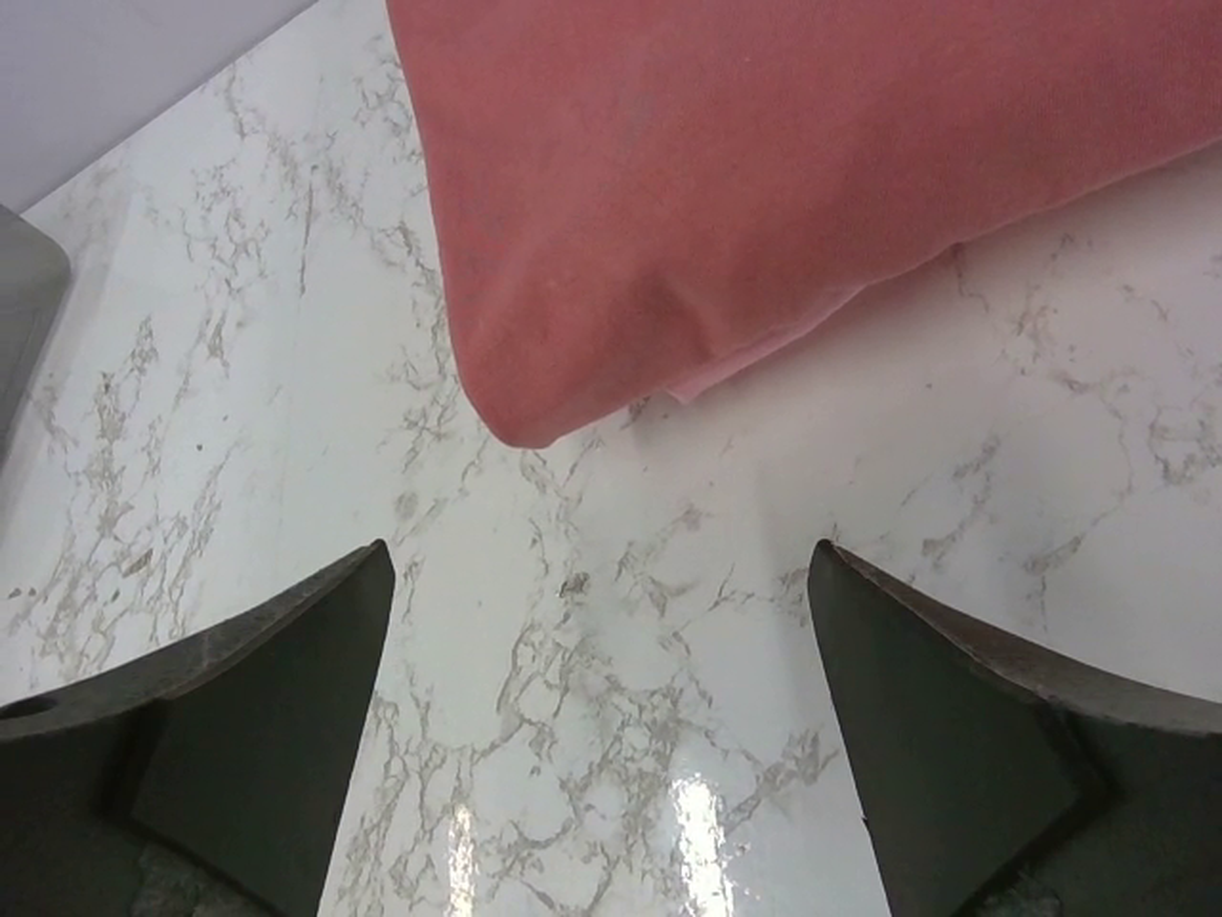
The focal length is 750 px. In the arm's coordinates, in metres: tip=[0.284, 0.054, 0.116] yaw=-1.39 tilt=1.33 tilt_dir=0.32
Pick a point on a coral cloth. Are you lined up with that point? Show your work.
Coral cloth: at (669, 182)
Spot straight below the gripper: (760, 646)
Error right in the picture: about 0.018 m (as if seen from straight overhead; perspective puts the point's pixel left of the landing spot)
Error up in the picture: about 0.097 m
Picture right, in the arm's axes = (cos(yaw), sin(yaw)) = (cos(-1.39), sin(-1.39)) = (0.180, -0.984)
Picture up, in the arm's axes = (-sin(yaw), cos(yaw)) = (0.984, 0.180)
Move = error right * picture right + error up * picture up = 0.018 * (0.180, -0.984) + 0.097 * (0.984, 0.180) = (0.099, 0.000) m
Goal = tip + move = (0.284, 0.054) + (0.099, 0.000) = (0.383, 0.054) m
Distance to move = sqrt(0.099^2 + 0.000^2) = 0.099 m
Lined up (within 0.02 m)? 0.099 >= 0.02, so no
